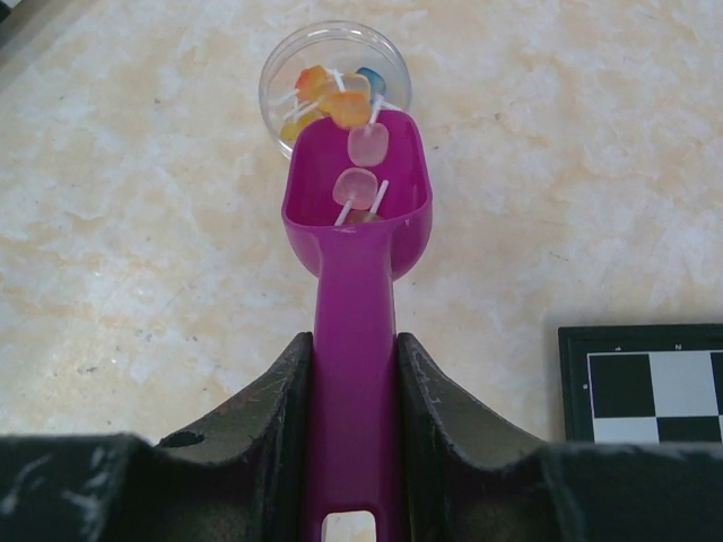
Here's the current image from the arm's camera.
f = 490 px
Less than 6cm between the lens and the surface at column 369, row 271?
no
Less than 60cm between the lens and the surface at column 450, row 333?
yes
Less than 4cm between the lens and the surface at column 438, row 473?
no
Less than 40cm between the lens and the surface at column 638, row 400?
yes
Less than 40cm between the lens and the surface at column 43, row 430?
yes
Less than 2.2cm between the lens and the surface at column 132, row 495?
no
